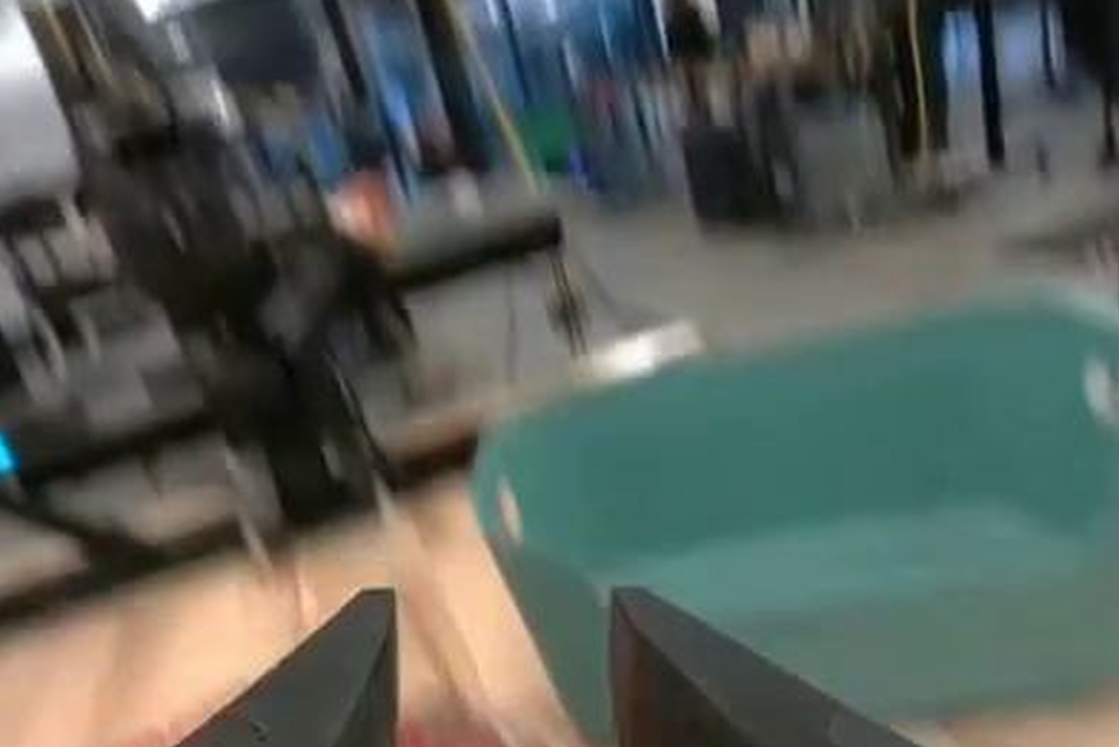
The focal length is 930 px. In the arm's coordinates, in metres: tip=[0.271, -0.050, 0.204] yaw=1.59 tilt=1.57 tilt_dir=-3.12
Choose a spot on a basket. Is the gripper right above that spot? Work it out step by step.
Basket: at (885, 490)
Going straight down, the gripper lands: below the image
Error right in the image ≈ 0.183 m
Error up in the image ≈ 0.347 m
Image right, in the arm's axes = (cos(yaw), sin(yaw)) = (cos(1.59), sin(1.59)) = (-0.019, 1.000)
Image up, in the arm's axes = (-sin(yaw), cos(yaw)) = (-1.000, -0.019)
Move = error right × image right + error up × image up = 0.183 × (-0.019, 1.000) + 0.347 × (-1.000, -0.019) = (-0.350, 0.176) m
Target = tip + move = (0.271, -0.050) + (-0.350, 0.176) = (-0.079, 0.126) m
Distance to move = √((-0.350)² + 0.176²) = 0.392 m
Lined up (within 0.02 m)? 0.392 ≥ 0.02, so no
